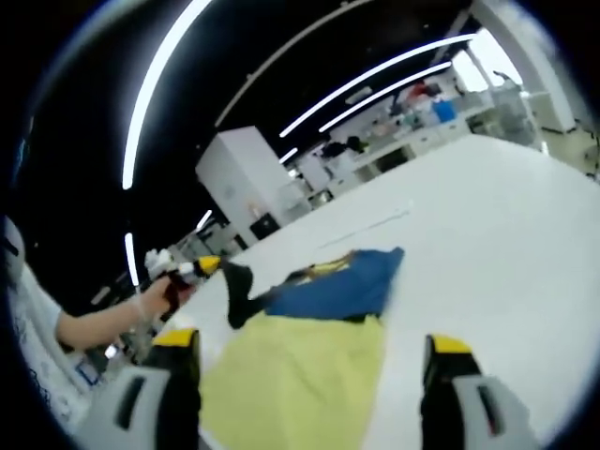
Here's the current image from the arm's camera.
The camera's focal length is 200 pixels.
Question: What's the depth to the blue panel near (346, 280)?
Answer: 351 mm.

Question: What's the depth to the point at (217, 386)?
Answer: 269 mm.

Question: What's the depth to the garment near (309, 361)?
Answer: 228 mm.

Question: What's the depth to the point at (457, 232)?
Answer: 254 mm.

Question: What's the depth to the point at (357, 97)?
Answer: 4783 mm.

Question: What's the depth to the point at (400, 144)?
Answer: 2022 mm.

